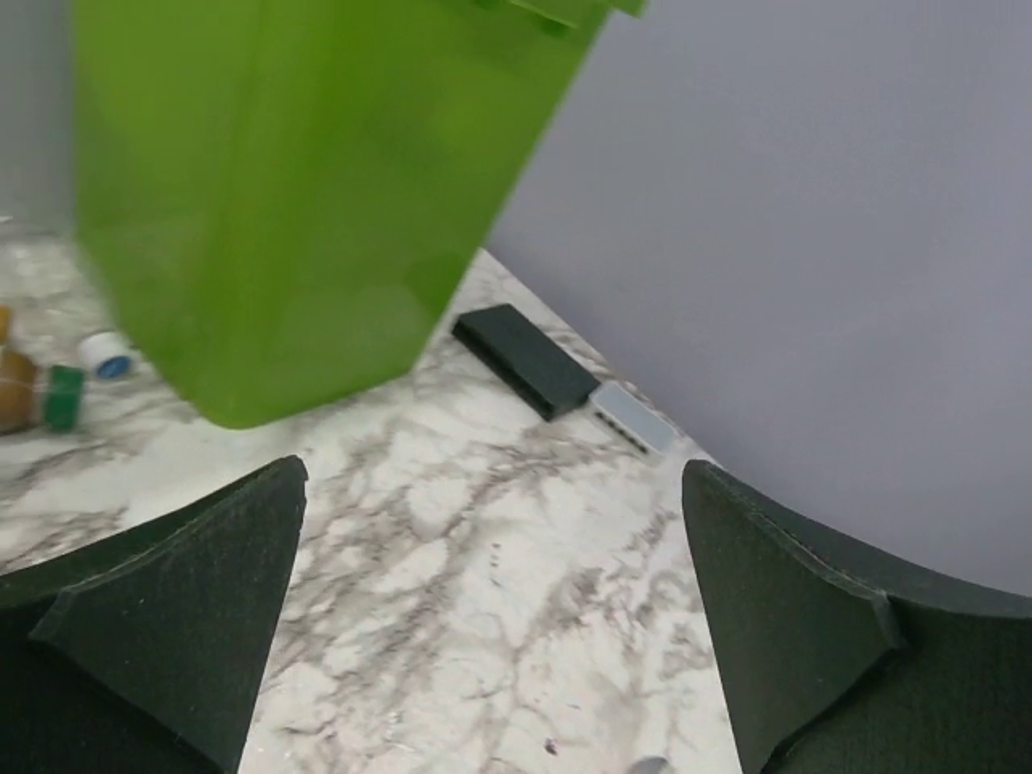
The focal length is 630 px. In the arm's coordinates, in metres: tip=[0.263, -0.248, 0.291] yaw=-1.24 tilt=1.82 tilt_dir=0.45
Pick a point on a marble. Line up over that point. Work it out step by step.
Marble: pixel (492, 611)
Where the gripper would land: below the image
Error right in the image ≈ 0.114 m
Error up in the image ≈ 0.180 m
Image right, in the arm's axes = (cos(yaw), sin(yaw)) = (cos(-1.24), sin(-1.24)) = (0.325, -0.946)
Image up, in the arm's axes = (-sin(yaw), cos(yaw)) = (0.946, 0.325)
Move = error right × image right + error up × image up = 0.114 × (0.325, -0.946) + 0.180 × (0.946, 0.325) = (0.207, -0.049) m
Goal = tip + move = (0.263, -0.248) + (0.207, -0.049) = (0.470, -0.297) m
Distance to move = √(0.207² + (-0.049)²) = 0.213 m
Lined up already (within 0.02 m)? 0.213 ≥ 0.02, so no
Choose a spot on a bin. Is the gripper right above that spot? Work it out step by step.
Bin: pixel (299, 165)
Where the gripper would land: below the image
Error right in the image ≈ -0.107 m
Error up in the image ≈ 0.247 m
Image right, in the arm's axes = (cos(yaw), sin(yaw)) = (cos(-1.24), sin(-1.24)) = (0.325, -0.946)
Image up, in the arm's axes = (-sin(yaw), cos(yaw)) = (0.946, 0.325)
Move = error right × image right + error up × image up = -0.107 × (0.325, -0.946) + 0.247 × (0.946, 0.325) = (0.199, 0.181) m
Goal = tip + move = (0.263, -0.248) + (0.199, 0.181) = (0.462, -0.067) m
Distance to move = √(0.199² + 0.181²) = 0.269 m
Lined up (within 0.02 m)? 0.269 ≥ 0.02, so no
